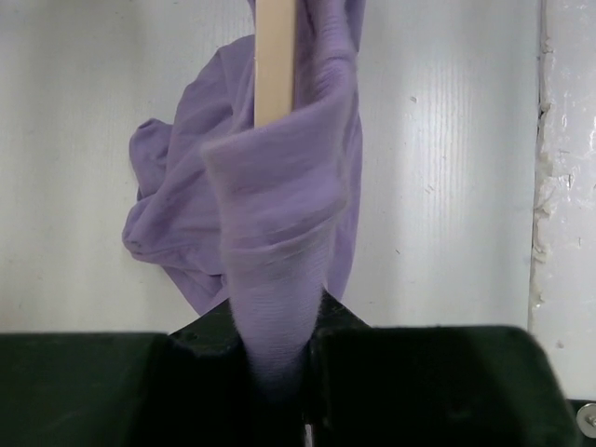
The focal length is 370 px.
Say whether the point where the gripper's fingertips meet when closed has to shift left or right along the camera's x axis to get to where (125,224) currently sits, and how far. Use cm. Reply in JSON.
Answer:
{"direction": "left", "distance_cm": 14.6}

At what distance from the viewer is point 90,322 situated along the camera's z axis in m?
0.349

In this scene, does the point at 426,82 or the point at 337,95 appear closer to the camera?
the point at 337,95

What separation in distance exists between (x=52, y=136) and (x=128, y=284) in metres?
0.164

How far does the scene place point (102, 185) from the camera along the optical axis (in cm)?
35.1

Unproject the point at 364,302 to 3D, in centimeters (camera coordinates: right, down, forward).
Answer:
(5.9, 6.8, 33.6)

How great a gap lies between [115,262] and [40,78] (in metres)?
0.197

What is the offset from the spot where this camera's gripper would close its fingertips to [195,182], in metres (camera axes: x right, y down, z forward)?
(-0.079, -0.053, 0.143)

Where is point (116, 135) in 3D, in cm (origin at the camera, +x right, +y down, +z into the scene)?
(-17.8, -9.1, 35.1)

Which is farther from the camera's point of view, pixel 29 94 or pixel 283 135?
pixel 29 94

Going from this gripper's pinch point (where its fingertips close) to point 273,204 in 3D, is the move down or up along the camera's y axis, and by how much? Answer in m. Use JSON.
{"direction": "up", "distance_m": 0.021}

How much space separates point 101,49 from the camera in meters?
0.354

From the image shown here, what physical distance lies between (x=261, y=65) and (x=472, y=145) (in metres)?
0.314

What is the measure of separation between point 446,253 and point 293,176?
0.297 m

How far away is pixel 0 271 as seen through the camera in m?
0.355

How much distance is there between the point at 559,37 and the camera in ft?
1.093

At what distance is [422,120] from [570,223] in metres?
0.164

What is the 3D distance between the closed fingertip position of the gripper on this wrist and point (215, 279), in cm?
18.3

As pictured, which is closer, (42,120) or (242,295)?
(242,295)

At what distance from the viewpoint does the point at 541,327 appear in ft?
1.074

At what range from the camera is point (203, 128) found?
317 millimetres

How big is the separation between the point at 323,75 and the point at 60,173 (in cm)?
36.5

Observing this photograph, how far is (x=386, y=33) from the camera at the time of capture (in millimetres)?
341

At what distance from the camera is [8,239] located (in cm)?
35.5

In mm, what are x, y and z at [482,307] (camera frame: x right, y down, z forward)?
(167, 72, 331)
